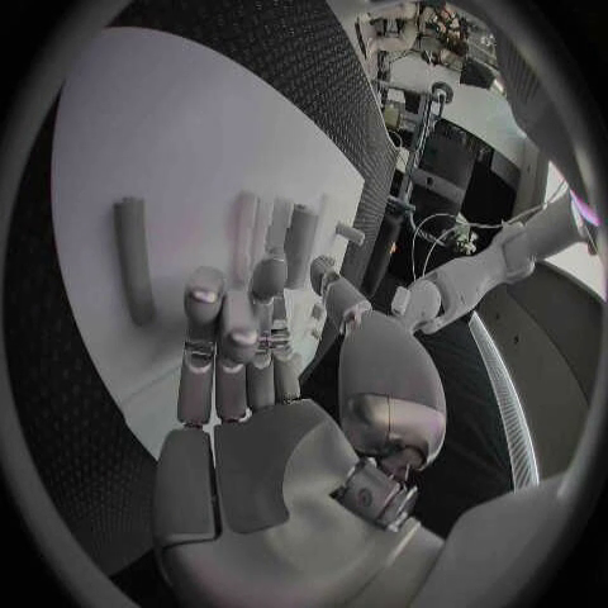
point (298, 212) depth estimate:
5.0 inches
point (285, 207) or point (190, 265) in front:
Point (190, 265)
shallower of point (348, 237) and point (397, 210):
Point (348, 237)
